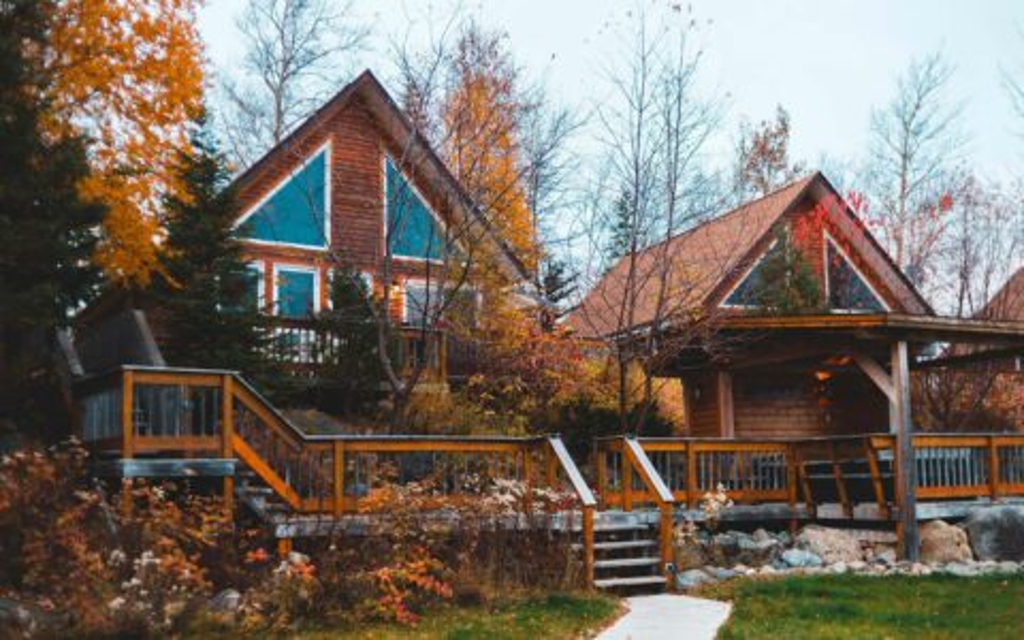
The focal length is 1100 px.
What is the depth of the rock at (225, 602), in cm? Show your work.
Edges: (208, 601), (241, 600)
Actual span ≈ 30.6 cm
Span in the image = √((241 - 208)² + (601 - 600)²) = 33 px
Depth = focal length × actual span / span in the image = 1100 × 30.6 / 33 = 1020.0 cm
